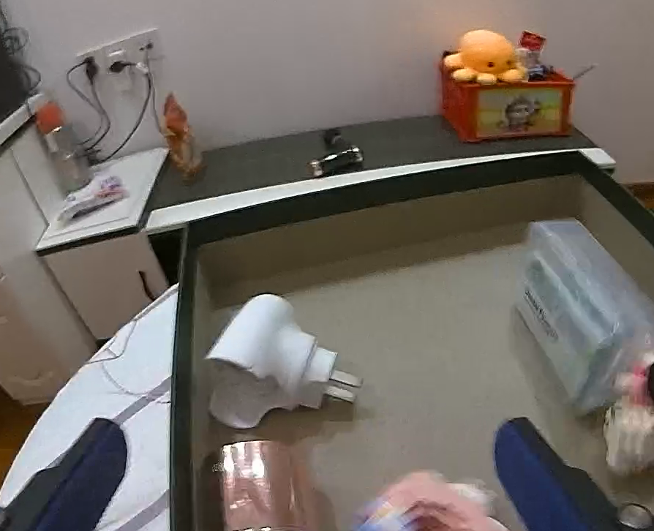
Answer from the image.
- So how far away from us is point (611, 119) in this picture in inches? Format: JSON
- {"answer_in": 50.9}
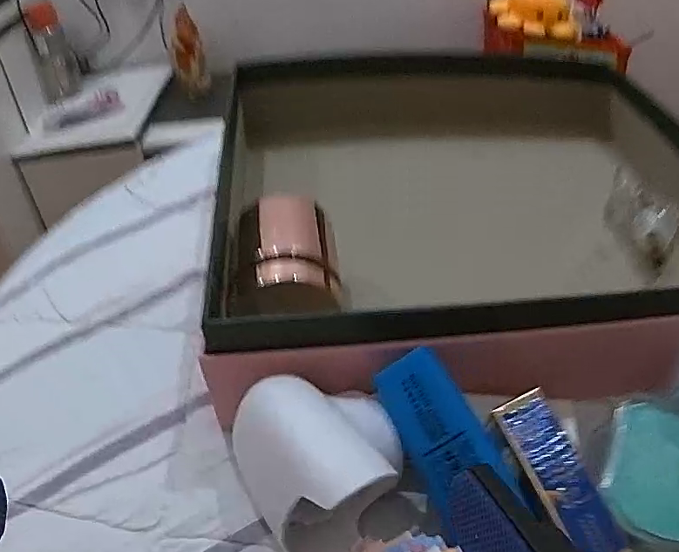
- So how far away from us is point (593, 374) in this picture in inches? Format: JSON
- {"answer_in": 7.9}
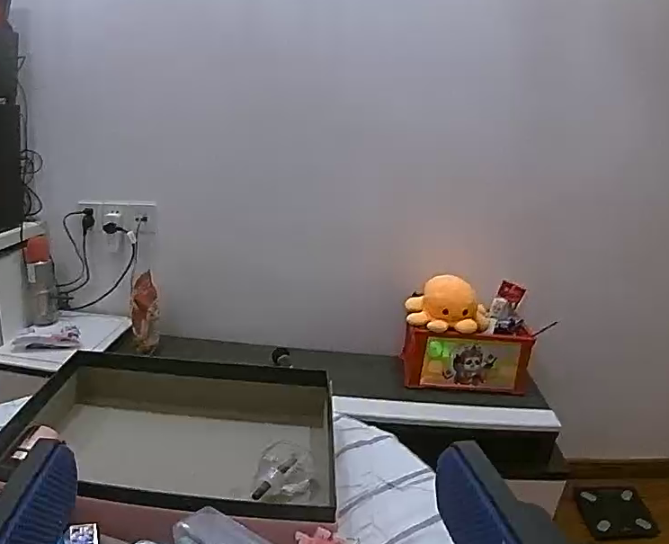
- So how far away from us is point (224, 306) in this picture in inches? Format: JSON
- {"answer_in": 61.9}
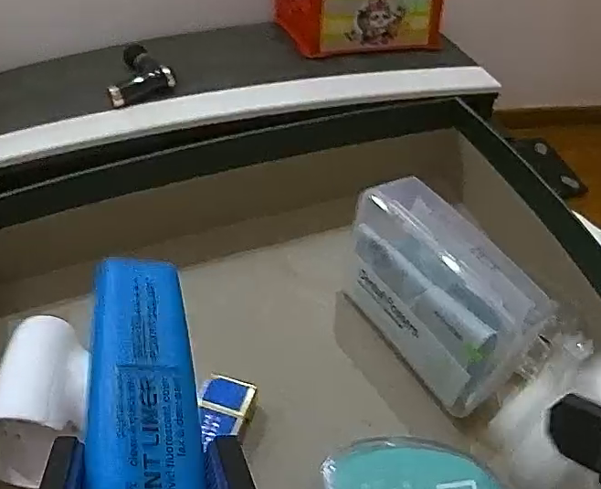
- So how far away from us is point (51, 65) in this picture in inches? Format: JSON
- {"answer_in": 42.4}
